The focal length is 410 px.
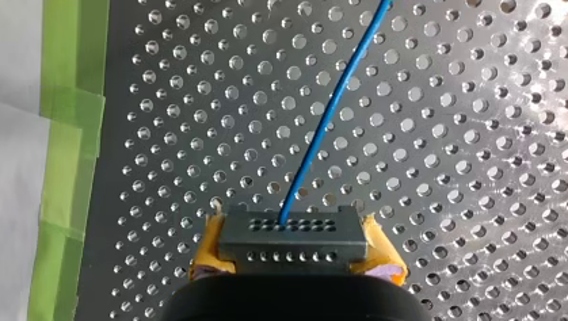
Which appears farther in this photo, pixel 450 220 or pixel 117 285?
pixel 117 285

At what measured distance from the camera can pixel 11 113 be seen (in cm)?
31.3

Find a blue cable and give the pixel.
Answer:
(327, 117)

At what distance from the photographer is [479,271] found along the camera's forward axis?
0.904ft

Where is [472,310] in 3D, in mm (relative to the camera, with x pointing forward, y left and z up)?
(281, -131, -104)

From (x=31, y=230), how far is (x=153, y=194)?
11.2cm

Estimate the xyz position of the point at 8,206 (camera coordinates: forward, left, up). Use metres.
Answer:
(0.329, 0.221, -0.037)

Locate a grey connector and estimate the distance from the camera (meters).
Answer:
[293, 233], 0.115 meters

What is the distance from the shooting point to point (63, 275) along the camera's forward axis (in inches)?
12.91

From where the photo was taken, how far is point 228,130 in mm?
287

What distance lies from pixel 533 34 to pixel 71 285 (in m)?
0.375

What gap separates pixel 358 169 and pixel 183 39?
14.8 centimetres

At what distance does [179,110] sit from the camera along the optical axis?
29.0 cm

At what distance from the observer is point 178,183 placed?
0.301 meters

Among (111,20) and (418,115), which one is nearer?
(418,115)

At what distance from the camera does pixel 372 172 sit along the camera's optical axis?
276mm

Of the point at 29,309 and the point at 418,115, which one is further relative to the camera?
the point at 29,309

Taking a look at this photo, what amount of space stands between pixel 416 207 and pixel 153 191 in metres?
0.189

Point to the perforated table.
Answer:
(472, 167)

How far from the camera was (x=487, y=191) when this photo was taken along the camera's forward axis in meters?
0.266
